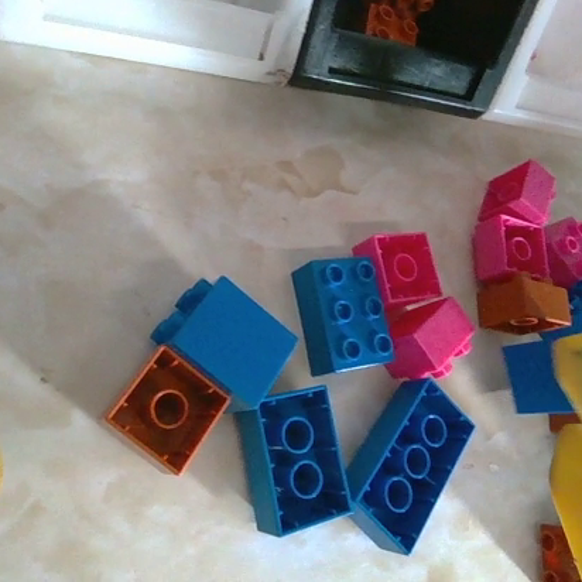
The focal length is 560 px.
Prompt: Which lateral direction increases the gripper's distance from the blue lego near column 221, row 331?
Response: right

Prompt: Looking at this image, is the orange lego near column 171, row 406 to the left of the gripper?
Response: Yes.

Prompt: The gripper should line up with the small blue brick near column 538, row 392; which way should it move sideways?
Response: right

